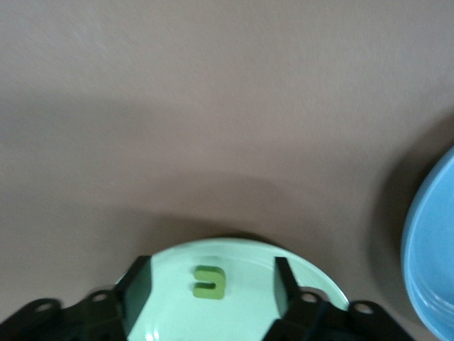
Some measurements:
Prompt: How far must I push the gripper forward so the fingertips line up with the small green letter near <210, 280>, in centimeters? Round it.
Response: Approximately 4 centimeters

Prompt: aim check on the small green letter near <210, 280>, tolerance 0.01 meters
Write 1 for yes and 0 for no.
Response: 0

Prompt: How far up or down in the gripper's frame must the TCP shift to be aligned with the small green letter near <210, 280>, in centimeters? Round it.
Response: Down by 2 centimeters

